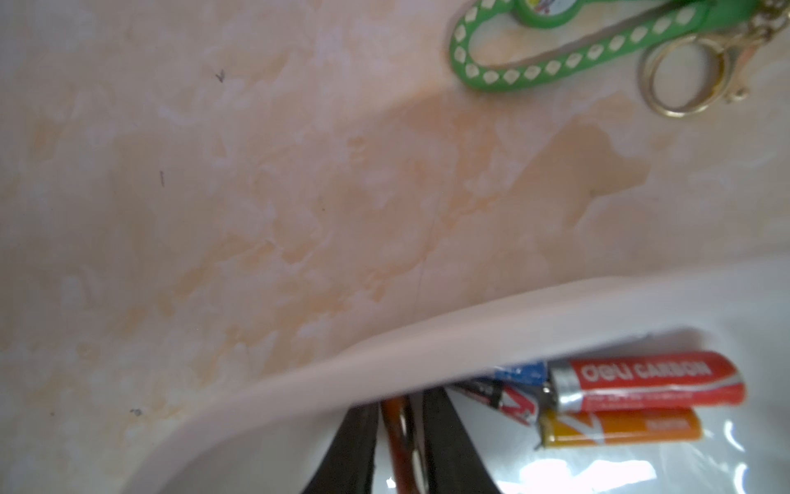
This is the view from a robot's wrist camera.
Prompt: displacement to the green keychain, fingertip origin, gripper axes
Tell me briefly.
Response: 0.091 metres to the right, 0.108 metres up and 0.044 metres forward in the gripper frame.

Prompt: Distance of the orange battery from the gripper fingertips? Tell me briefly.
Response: I estimate 0.069 metres.

